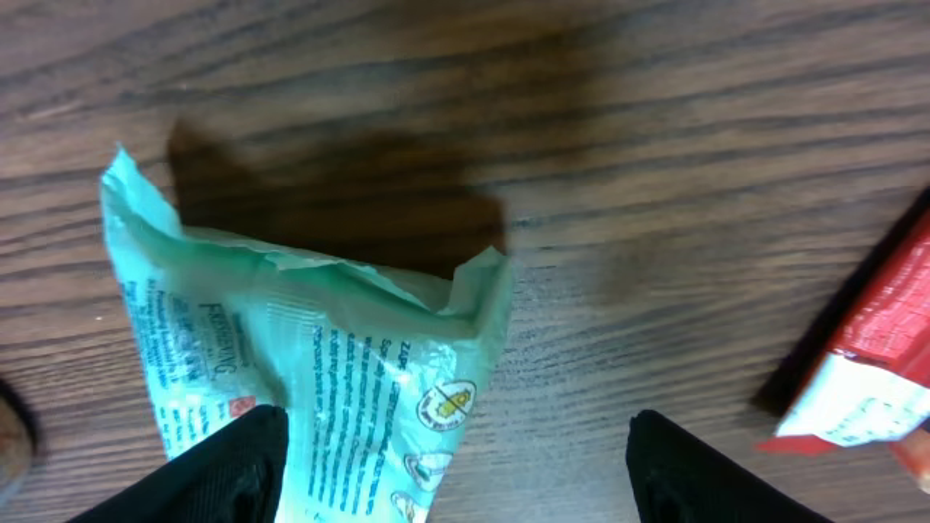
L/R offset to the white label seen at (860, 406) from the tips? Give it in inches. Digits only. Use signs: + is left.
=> -3.7
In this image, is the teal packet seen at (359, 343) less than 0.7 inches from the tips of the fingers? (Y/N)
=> N.
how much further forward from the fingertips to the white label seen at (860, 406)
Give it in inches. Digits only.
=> 0.6
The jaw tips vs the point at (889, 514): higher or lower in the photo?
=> Higher.
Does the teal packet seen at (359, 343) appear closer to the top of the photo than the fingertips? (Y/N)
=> Y.
